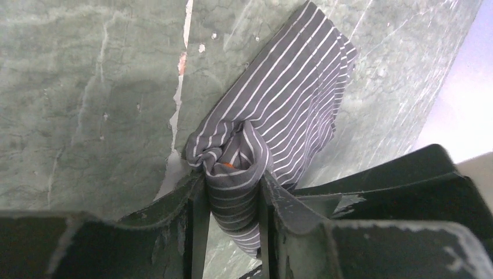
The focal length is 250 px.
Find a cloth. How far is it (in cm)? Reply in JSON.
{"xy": [265, 129], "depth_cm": 15.4}
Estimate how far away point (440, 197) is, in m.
0.150
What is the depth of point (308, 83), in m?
0.162
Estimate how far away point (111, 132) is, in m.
0.106
